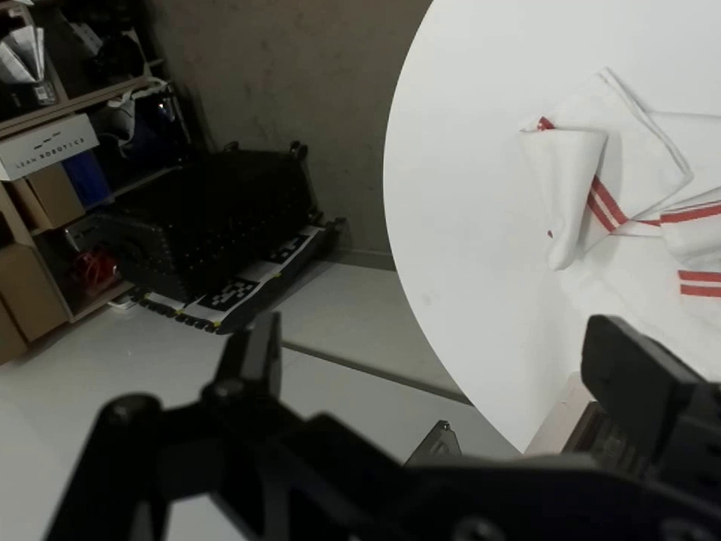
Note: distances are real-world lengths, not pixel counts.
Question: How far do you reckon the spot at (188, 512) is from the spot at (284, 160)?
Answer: 133.5 centimeters

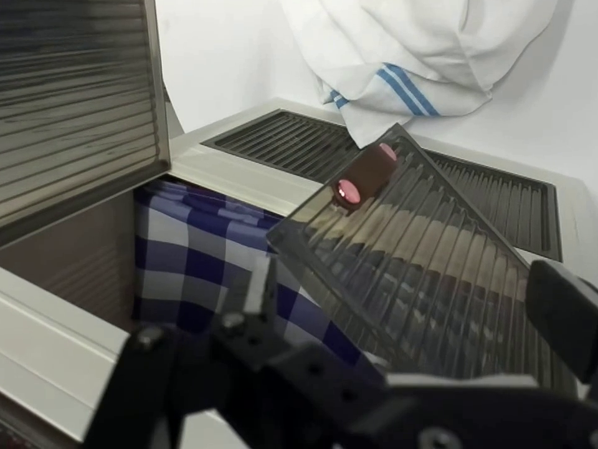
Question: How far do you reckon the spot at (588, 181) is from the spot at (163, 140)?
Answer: 53.4 centimeters

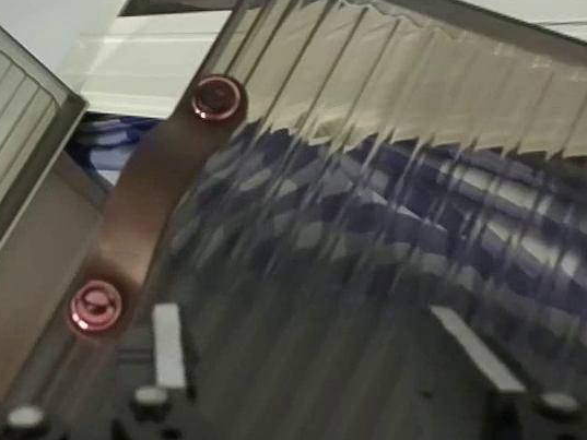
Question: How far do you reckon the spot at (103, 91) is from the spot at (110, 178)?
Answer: 6.8 centimeters

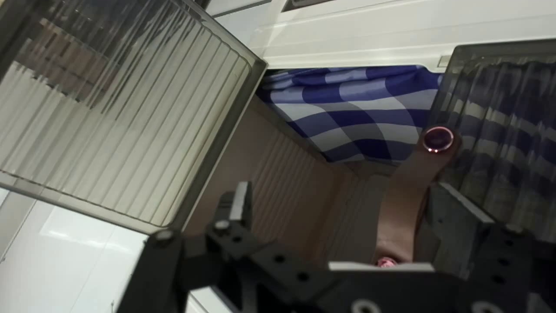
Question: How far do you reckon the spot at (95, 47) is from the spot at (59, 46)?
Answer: 2.4 centimeters

